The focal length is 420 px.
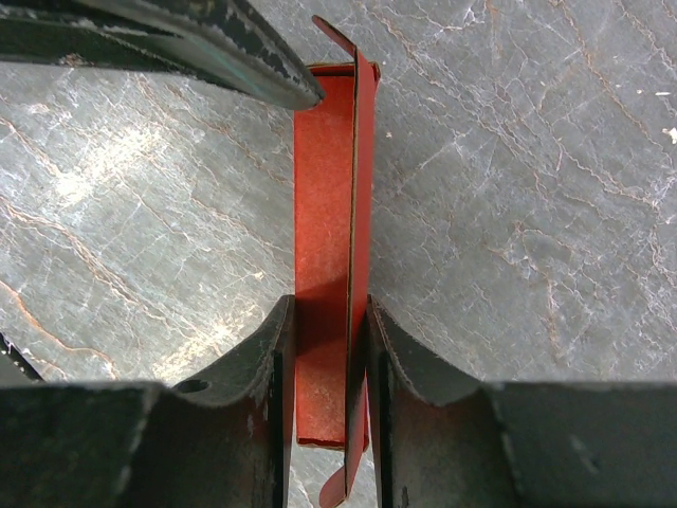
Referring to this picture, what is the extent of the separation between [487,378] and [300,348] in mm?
144

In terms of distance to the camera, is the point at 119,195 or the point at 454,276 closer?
the point at 119,195

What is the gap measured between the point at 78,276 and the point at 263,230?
95mm

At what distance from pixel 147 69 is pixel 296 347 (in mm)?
90

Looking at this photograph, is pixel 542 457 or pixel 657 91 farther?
pixel 657 91

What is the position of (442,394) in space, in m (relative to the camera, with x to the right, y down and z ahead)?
(0.017, 0.023, 0.067)

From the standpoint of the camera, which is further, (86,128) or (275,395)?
(86,128)

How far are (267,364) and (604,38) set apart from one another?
23.2cm

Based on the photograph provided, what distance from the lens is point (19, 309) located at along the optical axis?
0.205m

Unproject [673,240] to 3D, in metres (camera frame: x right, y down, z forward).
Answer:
(0.190, -0.008, 0.231)

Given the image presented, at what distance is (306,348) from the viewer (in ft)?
0.459

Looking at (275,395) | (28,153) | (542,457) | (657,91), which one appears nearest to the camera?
(542,457)

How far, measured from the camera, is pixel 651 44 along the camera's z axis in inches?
8.22

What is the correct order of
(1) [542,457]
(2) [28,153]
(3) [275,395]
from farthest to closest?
(2) [28,153]
(3) [275,395]
(1) [542,457]

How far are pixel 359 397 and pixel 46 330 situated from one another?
170mm

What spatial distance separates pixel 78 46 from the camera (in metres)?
0.077

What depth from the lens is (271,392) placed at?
0.081 metres

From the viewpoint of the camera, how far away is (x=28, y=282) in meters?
0.202

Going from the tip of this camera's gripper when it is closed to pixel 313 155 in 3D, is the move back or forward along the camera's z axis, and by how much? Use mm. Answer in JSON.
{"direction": "back", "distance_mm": 22}

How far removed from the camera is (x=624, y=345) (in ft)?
0.792

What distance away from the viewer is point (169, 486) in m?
0.040

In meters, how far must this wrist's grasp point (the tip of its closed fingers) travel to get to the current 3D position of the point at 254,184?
0.085

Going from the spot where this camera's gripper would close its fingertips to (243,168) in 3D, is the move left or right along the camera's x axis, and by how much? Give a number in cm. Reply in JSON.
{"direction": "left", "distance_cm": 4.3}

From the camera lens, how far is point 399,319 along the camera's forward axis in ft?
0.737

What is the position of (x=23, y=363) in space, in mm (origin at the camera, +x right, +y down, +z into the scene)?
(-161, 56, 210)

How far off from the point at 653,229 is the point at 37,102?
322 mm

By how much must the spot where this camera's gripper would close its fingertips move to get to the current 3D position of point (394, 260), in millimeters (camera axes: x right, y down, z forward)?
(32, -15, 69)
